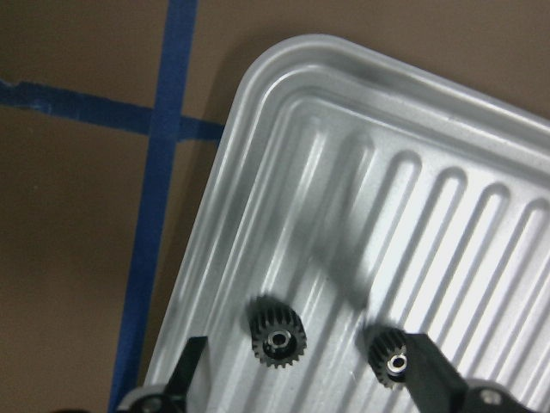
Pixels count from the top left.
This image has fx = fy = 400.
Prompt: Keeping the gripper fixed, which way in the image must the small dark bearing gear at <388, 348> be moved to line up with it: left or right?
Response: Left.

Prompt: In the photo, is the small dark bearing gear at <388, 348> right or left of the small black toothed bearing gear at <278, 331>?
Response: Right.

